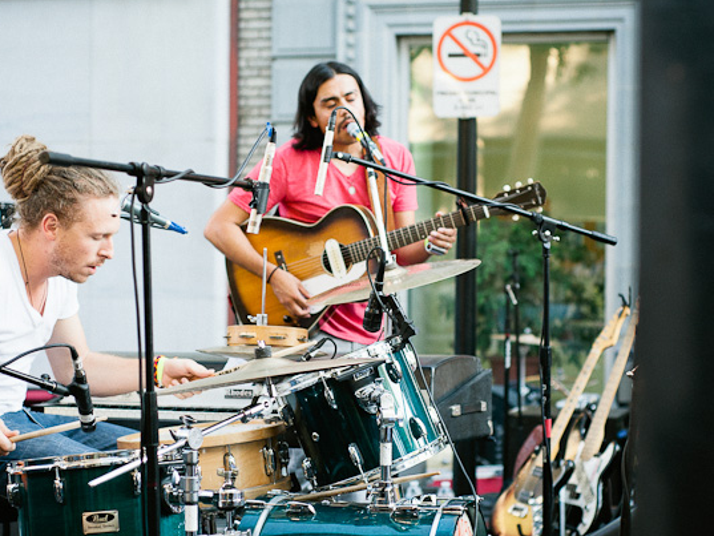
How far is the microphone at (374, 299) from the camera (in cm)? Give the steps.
Edges: (377, 255), (372, 332)
True span parallel to the image plane ≈ 26.2 cm
Apparent span = √((377 − 372)² + (332 − 255)²) = 77 px
Focal length ≈ 1130 px
Depth = focal length × true span / apparent span = 1130 × 26.2 / 77 = 384.5 cm
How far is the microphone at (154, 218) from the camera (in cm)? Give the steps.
Edges: (125, 195), (186, 234)
True span parallel to the image plane ≈ 19.0 cm
Apparent span = √((186 − 125)² + (234 − 195)²) = 72 px
Depth = focal length × true span / apparent span = 1130 × 19.0 / 72 = 298.2 cm
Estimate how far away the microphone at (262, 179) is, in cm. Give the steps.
Edges: (272, 125), (253, 233)
True span parallel to the image plane ≈ 31.0 cm
Apparent span = √((272 − 253)² + (233 − 125)²) = 110 px
Depth = focal length × true span / apparent span = 1130 × 31.0 / 110 = 318.5 cm
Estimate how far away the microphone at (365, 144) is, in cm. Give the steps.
Edges: (349, 121), (384, 165)
True span parallel to the image plane ≈ 21.0 cm
Apparent span = √((384 − 349)² + (165 − 121)²) = 56 px
Depth = focal length × true span / apparent span = 1130 × 21.0 / 56 = 423.8 cm
